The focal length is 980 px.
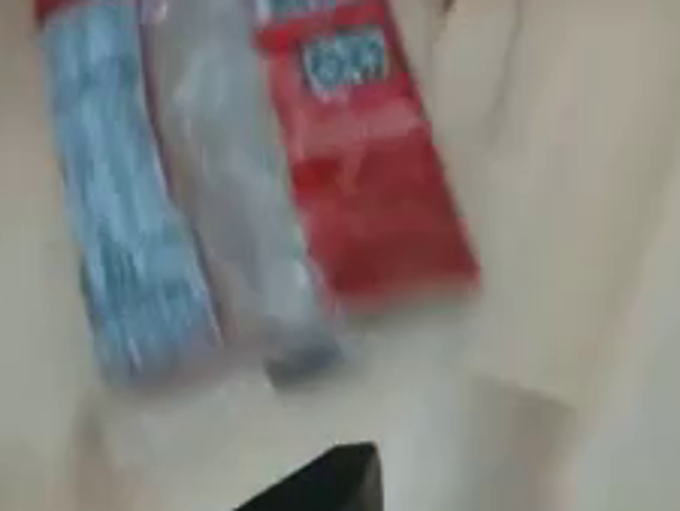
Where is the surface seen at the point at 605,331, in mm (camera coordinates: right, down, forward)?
(71, 20, 254)

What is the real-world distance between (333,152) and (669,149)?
96 millimetres

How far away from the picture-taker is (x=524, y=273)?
0.870 feet

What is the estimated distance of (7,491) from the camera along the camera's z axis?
0.28 metres

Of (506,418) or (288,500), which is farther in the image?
(506,418)

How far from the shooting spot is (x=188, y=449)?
272 millimetres

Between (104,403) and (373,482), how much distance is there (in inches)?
7.57

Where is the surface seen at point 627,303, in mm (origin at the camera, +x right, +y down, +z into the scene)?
(77, 13, 255)

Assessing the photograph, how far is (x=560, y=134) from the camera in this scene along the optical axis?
27.8 cm

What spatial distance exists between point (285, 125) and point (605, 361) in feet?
0.39

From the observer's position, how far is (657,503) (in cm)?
23.5

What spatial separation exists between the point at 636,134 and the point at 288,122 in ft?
0.34

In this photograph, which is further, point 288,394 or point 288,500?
point 288,394

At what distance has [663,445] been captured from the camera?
0.786ft

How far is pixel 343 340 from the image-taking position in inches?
10.70

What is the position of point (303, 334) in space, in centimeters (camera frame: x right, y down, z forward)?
(-0.9, 2.2, 27.5)

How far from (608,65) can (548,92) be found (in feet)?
0.06

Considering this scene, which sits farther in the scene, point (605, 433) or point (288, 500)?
point (605, 433)

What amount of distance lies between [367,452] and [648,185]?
0.19 meters

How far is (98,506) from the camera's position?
0.894ft

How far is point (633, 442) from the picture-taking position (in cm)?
24.2
